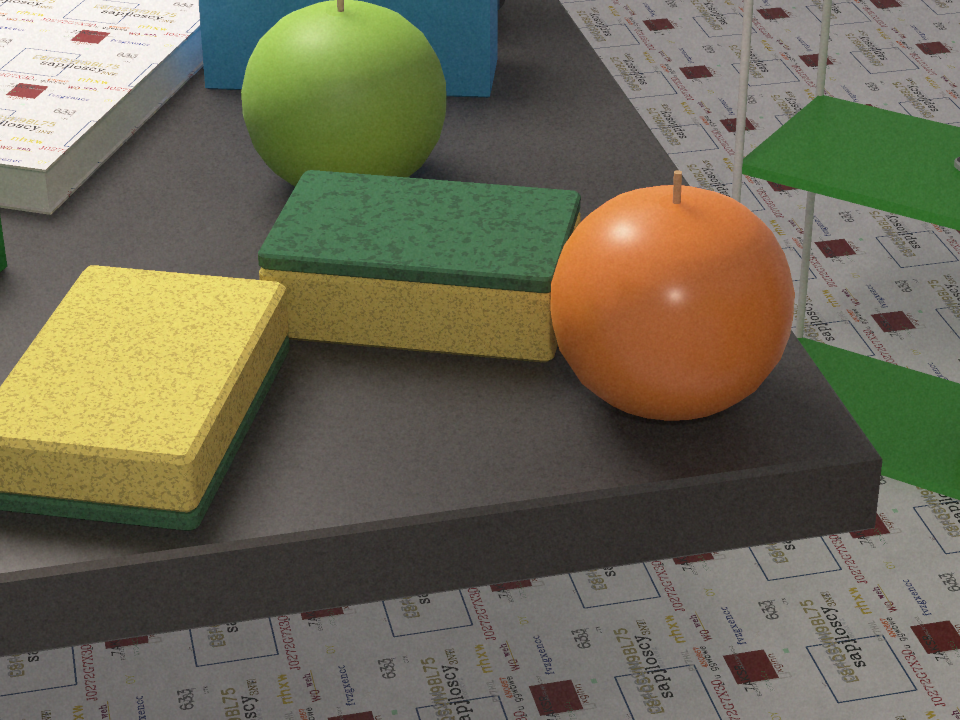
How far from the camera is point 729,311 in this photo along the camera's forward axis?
63.0 centimetres

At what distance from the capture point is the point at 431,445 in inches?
25.98

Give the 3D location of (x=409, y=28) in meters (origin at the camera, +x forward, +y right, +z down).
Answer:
(0.781, -0.026, -0.122)

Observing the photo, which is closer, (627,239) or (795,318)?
(627,239)

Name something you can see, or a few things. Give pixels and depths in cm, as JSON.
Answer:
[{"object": "sponge", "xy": [420, 263], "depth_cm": 69.2}]

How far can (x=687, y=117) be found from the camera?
9.169ft

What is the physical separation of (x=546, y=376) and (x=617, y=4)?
250.1 centimetres

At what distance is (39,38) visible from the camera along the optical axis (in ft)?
2.918

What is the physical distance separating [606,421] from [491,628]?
1.234 meters

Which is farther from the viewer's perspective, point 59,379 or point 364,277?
point 364,277

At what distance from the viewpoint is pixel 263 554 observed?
620 millimetres

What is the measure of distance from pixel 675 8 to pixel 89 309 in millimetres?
2521

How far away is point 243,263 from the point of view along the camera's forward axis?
0.761m

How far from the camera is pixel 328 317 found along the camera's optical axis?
2.314 ft

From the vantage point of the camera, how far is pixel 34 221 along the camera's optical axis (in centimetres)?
78.9

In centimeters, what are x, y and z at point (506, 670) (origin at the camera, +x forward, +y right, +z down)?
(183.5, 2.3, 26.9)

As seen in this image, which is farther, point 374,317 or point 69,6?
point 69,6

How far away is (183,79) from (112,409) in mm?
298
